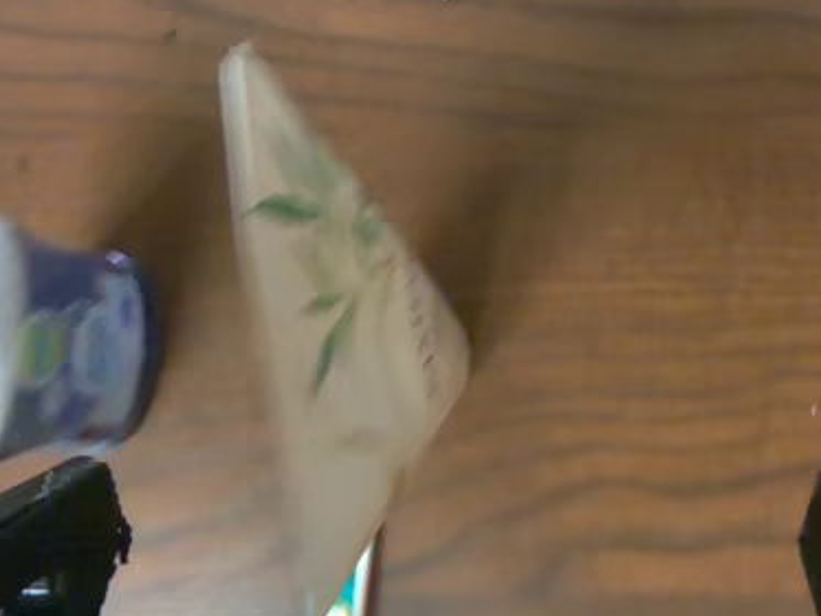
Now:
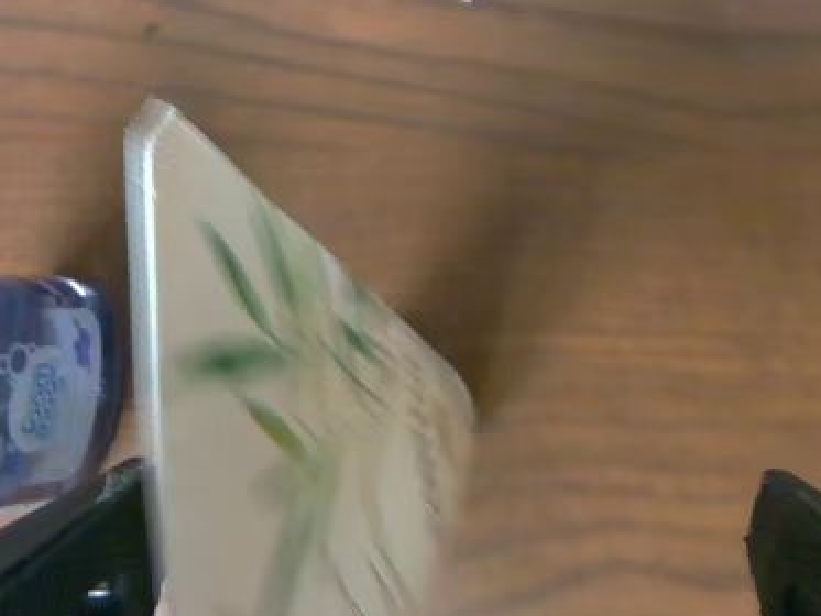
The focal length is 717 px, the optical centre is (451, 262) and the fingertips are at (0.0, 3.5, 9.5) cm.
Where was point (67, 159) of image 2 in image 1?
[100, 153]
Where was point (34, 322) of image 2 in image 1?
[91, 280]
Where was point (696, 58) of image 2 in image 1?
[651, 37]
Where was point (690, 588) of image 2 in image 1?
[665, 498]
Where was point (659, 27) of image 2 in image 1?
[616, 11]
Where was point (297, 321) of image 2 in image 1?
[325, 197]
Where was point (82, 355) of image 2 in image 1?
[127, 316]
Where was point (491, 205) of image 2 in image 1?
[476, 175]
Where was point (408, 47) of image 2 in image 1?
[397, 39]
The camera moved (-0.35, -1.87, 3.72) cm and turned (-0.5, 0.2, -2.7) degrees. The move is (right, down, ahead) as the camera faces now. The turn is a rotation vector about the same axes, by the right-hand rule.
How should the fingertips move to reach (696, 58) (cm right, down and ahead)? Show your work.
Match in image 1: (651, 37)
Lens distortion: small
Corrected for the turn = (651, 37) rotated by (0.5, -0.2, 2.7) degrees = (659, 40)
Parallax in x = 659 - 696 = -37 px
Pixels from centre = 659 - 451 = 208 px
Depth = (focal length * move right - pixels from centre * move ahead) / parallax = (717 * (-0.35) - 208 * 3.72) / (-37) = (-250.95 - 773.76) / (-37) = -1024.71 / (-37) = 27.7 cm
Right of the camera = (x - centre x) * depth / focal length = (696 - 451) * 27.7 / 717 = 9.5 cm
Down from the camera = (y - centre y) * depth / focal length = (58 - 262) * 27.7 / 717 = -7.9 cm
Offset = (right, down, depth) - fingertips = (9.5, -7.9, 27.7) - (0.0, 3.5, 9.5) = (9.5, -11.4, 18.2) cm
Is that point where the fingertips would close? no
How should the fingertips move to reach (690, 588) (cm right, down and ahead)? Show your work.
Match in image 1: (665, 498)
Lens distortion: small
Corrected for the turn = (665, 498) rotated by (0.5, -0.2, 2.7) degrees = (651, 501)
Parallax in y = 501 - 588 = -87 px
Pixels from centre = 501 - 262 = 239 px
Depth = (focal length * move down - pixels from centre * move ahead) / parallax = (717 * (-1.87) - 239 * 3.72) / (-87) = (-1340.79 - 889.08) / (-87) = -2229.87 / (-87) = 25.6 cm
Right of the camera = (x - centre x) * depth / focal length = (690 - 451) * 25.6 / 717 = 8.5 cm
Down from the camera = (y - centre y) * depth / focal length = (588 - 262) * 25.6 / 717 = 11.6 cm
Offset = (right, down, depth) - fingertips = (8.5, 11.6, 25.6) - (0.0, 3.5, 9.5) = (8.5, 8.1, 16.1) cm
Is that point where the fingertips would close? no
